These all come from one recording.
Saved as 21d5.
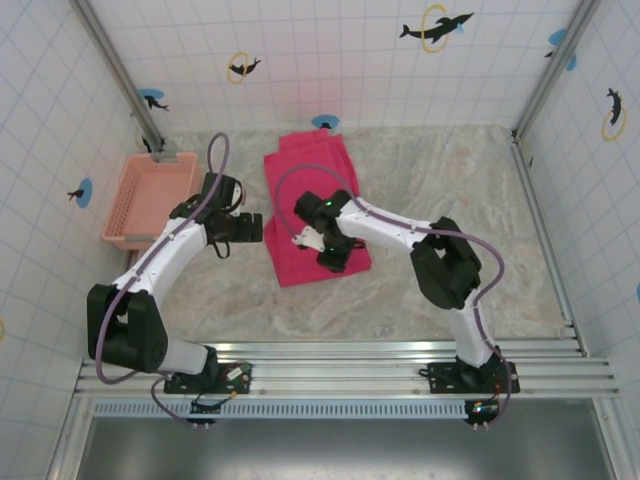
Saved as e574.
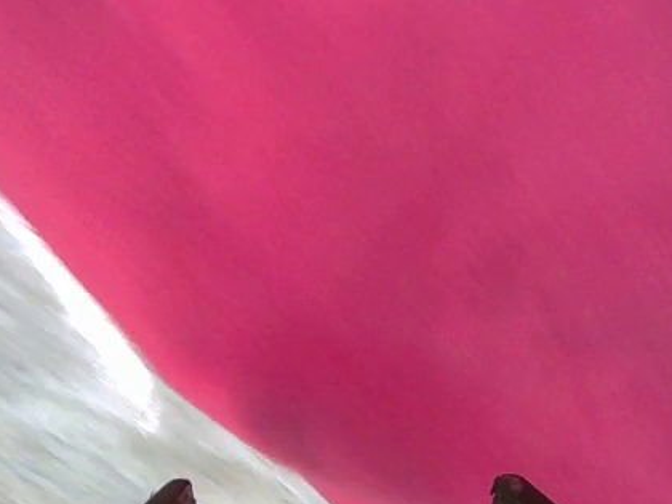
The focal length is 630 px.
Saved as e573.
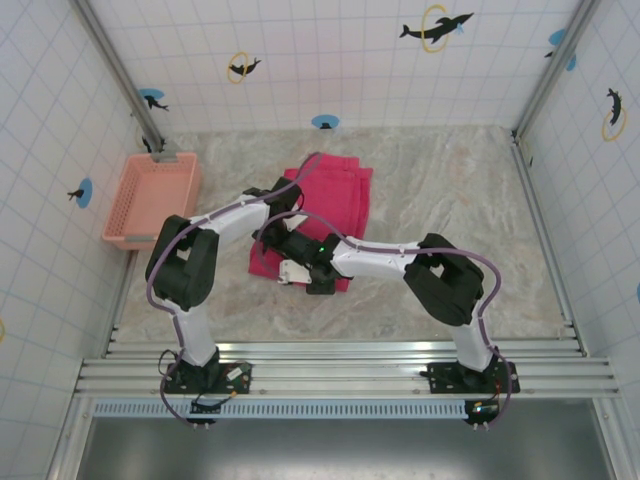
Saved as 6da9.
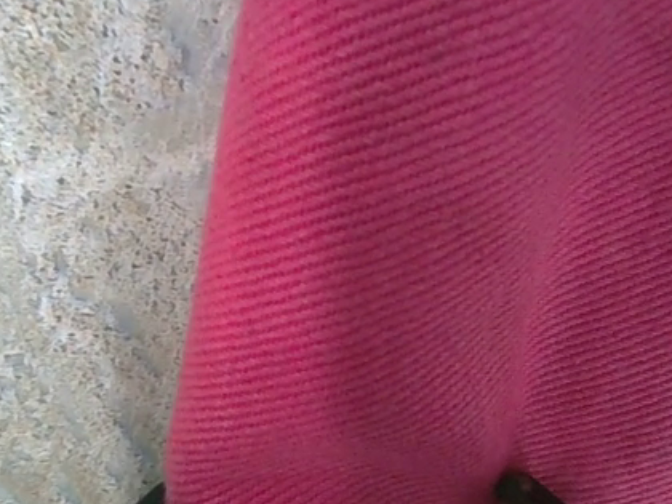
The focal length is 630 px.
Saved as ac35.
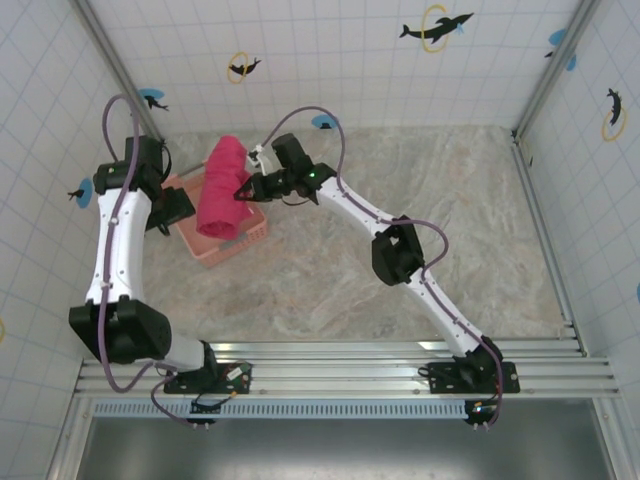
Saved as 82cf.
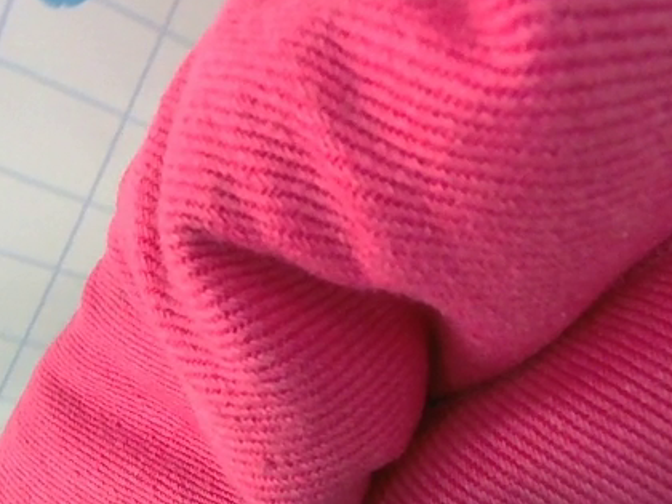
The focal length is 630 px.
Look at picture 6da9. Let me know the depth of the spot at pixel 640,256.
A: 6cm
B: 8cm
B
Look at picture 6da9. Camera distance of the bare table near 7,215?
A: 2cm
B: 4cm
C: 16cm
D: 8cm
D
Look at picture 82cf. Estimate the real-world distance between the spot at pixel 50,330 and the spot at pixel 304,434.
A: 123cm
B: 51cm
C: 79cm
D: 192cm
B
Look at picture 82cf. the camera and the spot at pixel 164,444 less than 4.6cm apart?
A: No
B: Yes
A
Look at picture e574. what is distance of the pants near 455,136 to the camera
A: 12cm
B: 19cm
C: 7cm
A
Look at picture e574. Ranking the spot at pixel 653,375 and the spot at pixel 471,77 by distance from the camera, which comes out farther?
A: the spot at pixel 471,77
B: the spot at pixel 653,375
B
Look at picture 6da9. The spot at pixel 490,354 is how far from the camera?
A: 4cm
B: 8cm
B
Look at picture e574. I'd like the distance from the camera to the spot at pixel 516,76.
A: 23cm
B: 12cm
B
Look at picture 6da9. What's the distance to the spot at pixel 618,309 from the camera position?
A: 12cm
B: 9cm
B
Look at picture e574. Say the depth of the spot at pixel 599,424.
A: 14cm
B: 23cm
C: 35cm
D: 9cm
A
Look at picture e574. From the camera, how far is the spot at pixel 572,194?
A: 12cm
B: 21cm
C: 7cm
A
